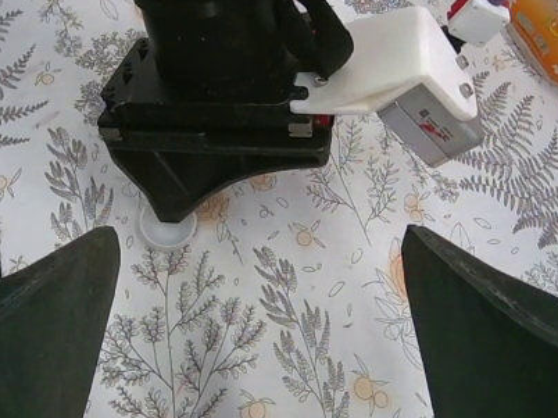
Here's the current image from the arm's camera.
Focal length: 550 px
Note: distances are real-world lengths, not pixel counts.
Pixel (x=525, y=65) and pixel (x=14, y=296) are 16 in apart.
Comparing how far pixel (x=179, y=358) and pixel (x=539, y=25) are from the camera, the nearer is pixel (x=179, y=358).
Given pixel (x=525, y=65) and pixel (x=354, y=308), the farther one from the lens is pixel (x=525, y=65).
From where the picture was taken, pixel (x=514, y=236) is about 14 in away.
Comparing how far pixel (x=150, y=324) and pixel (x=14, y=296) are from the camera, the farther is pixel (x=150, y=324).
